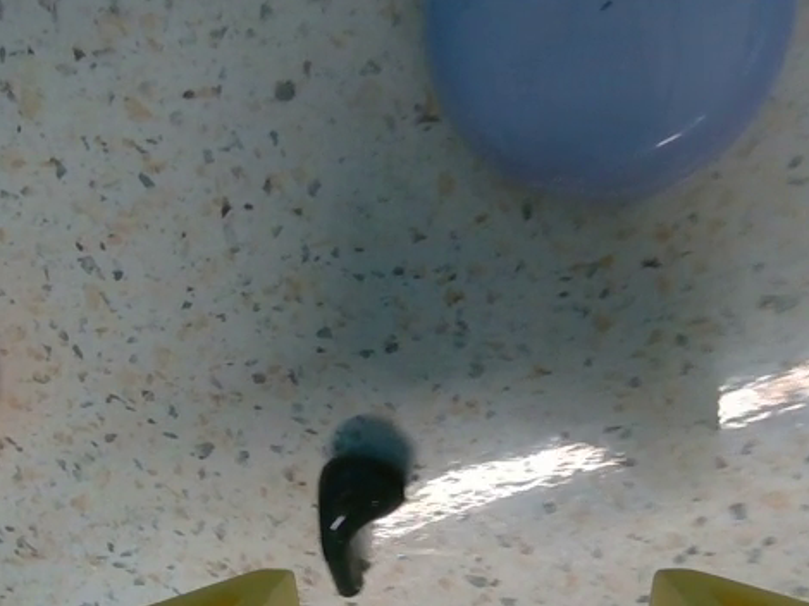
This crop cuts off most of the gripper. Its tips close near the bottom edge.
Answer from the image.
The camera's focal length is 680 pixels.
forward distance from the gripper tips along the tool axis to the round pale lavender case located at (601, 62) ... 25 mm
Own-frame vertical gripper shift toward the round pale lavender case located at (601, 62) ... up
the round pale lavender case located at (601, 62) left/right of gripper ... right
